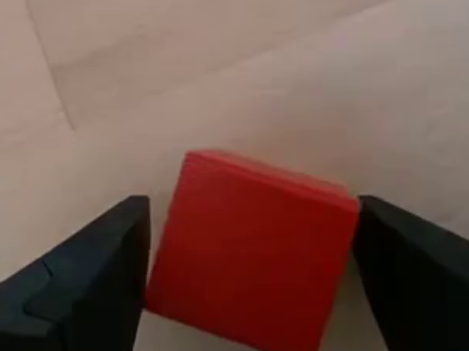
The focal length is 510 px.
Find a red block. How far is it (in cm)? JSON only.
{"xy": [247, 253], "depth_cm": 8.1}
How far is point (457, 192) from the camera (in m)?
0.103
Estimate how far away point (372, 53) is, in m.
0.105
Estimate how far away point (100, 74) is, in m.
0.115
